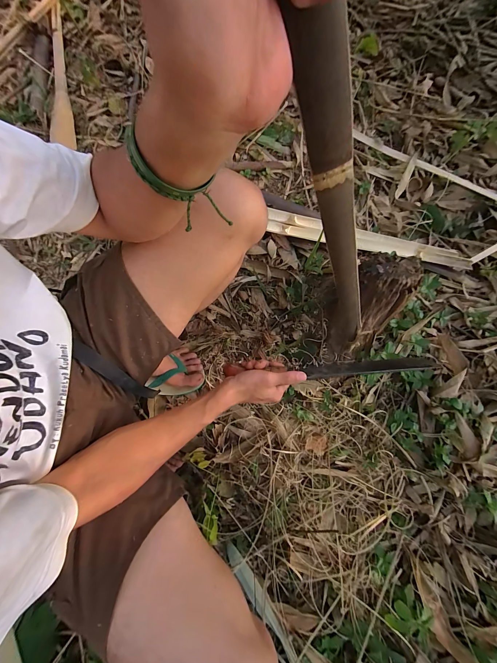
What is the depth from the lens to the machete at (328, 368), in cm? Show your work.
Opposite edges: (225, 373), (434, 365)
Real size across the view ≈ 35.6 cm
Apparent size = √((434 − 225)² + (373 − 365)²) = 209 px
Focal length ≈ 260 px
Depth = focal length × real size ÷ apparent size = 260 × 35.6 ÷ 209 = 44.3 cm
